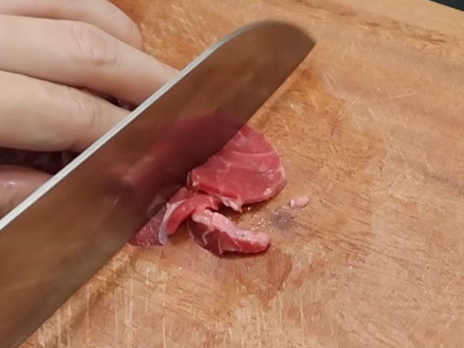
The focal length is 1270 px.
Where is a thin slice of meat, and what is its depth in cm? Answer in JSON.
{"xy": [242, 171], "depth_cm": 38.5}
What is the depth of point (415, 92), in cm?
40.5
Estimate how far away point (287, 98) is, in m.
0.41
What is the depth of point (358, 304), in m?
0.36
